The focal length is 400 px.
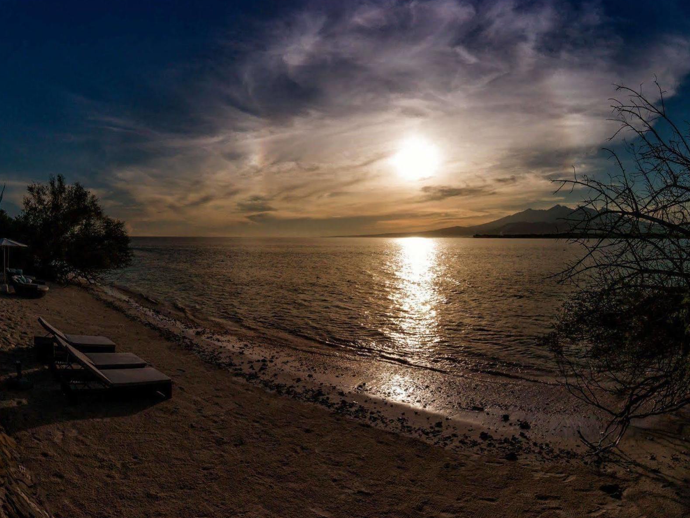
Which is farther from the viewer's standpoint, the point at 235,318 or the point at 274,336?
the point at 235,318

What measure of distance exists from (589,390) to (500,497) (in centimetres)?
596

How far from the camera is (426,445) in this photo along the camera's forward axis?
830 centimetres

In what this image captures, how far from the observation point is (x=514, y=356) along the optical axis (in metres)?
15.1

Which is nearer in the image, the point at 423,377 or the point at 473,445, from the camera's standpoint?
the point at 473,445

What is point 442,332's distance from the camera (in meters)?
19.6

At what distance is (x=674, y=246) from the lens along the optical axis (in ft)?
17.3

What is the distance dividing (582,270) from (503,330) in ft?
50.6

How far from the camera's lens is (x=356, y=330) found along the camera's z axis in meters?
20.0

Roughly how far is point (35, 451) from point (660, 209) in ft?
31.7

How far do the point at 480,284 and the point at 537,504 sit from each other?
117 feet

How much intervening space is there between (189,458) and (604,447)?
7.97 m

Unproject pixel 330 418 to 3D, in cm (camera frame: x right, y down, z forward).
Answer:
(-32, 368, 944)

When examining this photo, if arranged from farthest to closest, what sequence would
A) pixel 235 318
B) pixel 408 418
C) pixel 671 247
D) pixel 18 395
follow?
1. pixel 235 318
2. pixel 408 418
3. pixel 18 395
4. pixel 671 247

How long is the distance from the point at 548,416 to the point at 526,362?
4.63m

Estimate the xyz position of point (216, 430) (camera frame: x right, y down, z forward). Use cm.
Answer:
(-250, 336, 817)

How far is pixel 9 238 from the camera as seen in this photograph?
3226 centimetres

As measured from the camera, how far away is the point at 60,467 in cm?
619

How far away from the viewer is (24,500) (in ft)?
15.8

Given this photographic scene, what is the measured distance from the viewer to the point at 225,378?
11.8m

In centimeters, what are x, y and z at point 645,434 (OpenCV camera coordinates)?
(659, 384, 859)

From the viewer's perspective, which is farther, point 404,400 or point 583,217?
point 404,400

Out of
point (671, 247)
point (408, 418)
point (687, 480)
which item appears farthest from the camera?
point (408, 418)
